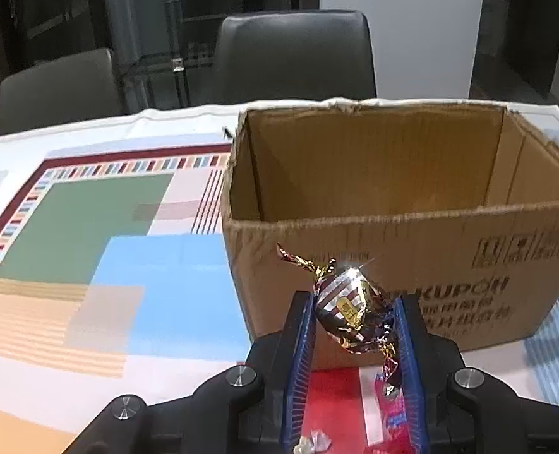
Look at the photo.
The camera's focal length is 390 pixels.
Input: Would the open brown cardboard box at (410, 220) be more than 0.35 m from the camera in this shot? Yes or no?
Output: No.
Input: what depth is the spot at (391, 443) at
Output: 0.209 m, roughly.
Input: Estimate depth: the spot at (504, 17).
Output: Somewhere near 2.631 m.
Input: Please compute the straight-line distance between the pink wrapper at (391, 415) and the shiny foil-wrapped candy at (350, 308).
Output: About 0.161 m, straight-line.
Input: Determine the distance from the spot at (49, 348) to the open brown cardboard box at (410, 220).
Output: Approximately 0.343 m.
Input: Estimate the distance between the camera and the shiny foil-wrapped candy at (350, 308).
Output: I'd estimate 0.112 m.
